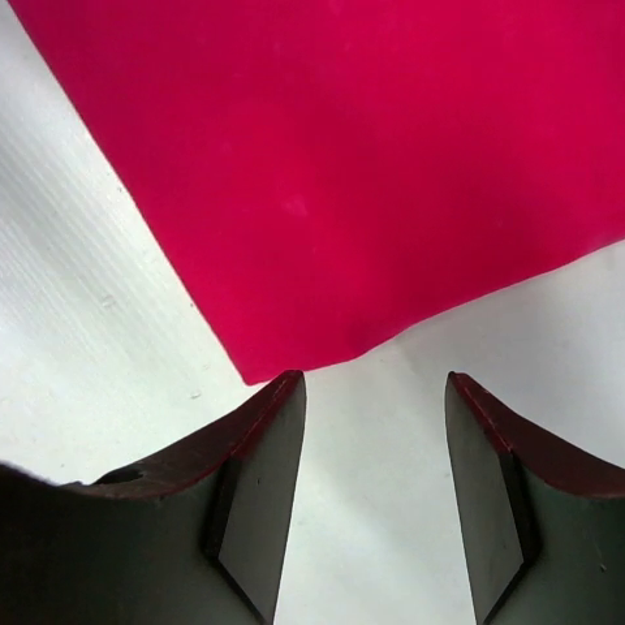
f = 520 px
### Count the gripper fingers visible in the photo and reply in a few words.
Two gripper fingers

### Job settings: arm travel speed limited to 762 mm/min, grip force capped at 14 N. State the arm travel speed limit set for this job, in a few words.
762 mm/min

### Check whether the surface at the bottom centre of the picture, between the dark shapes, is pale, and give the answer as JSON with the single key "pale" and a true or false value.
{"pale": true}

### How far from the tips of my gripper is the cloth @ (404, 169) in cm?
about 7 centimetres

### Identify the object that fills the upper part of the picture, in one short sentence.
It is a piece of reddish-pink cloth.

